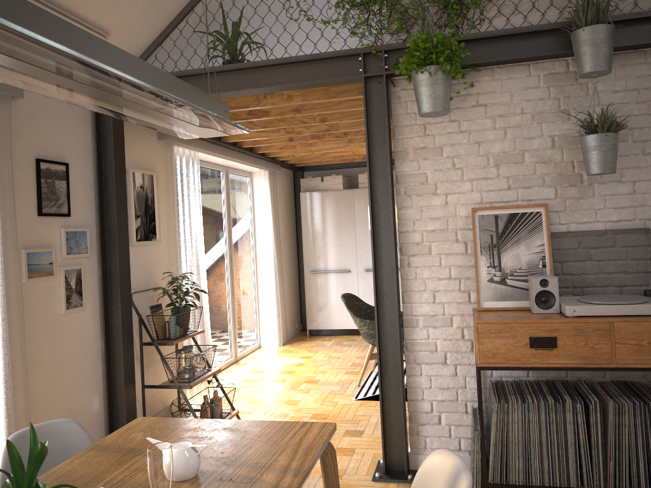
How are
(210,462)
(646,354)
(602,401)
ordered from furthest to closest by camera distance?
(602,401) → (646,354) → (210,462)

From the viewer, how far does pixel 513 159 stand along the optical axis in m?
3.22

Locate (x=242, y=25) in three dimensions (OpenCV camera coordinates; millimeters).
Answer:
(-636, -1495, 4317)

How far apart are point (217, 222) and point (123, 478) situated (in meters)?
4.64

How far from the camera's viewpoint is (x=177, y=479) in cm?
160

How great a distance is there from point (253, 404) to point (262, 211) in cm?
265

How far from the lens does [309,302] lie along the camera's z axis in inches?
307

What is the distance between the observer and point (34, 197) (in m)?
3.23

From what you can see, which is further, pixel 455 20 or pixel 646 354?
pixel 455 20

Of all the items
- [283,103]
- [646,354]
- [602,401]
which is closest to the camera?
[646,354]

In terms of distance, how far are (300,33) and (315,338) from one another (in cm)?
414

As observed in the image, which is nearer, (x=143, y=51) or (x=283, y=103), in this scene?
(x=143, y=51)

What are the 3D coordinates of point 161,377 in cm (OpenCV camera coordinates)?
(-130, 125, 446)

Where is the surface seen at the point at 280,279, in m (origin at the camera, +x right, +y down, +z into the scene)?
(-0.58, 0.77, 7.25)

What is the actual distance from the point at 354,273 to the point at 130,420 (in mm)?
4312

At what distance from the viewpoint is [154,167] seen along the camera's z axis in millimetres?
4530

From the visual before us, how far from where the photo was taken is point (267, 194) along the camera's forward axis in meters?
7.05

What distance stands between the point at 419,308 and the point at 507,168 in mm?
959

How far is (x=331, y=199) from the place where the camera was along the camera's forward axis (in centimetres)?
773

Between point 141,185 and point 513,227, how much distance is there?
8.96 ft

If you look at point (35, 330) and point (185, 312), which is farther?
point (185, 312)

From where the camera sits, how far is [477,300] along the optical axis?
3.12 m

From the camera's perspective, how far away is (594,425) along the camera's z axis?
270 centimetres
